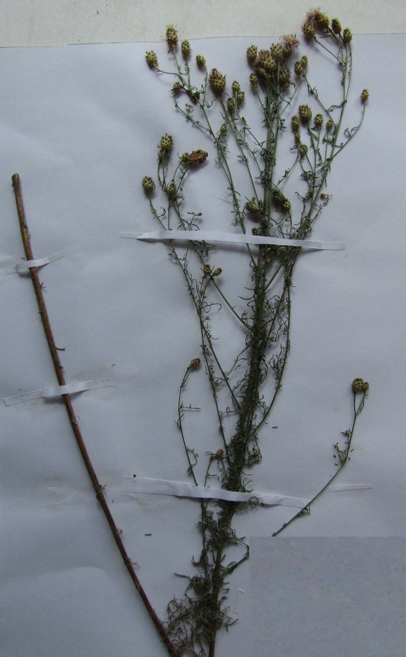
What is the longest measurement of the tape holding stick seen at column 229, row 238?

around 14.0 cm

the tape holding stick seen at column 229, row 238, width

around 0.5 cm

How far into the scene is the tape holding stick seen at column 229, row 238, counting from the camera?

around 40.7 cm

